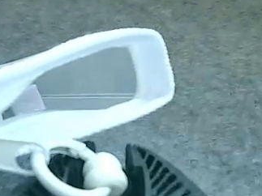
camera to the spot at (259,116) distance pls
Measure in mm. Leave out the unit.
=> 270
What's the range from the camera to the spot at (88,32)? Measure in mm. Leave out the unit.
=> 341
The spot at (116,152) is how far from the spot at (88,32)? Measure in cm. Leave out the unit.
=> 13.7
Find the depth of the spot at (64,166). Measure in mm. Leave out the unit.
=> 113
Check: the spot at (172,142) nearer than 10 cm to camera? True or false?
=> False.
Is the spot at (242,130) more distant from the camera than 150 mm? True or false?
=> True.
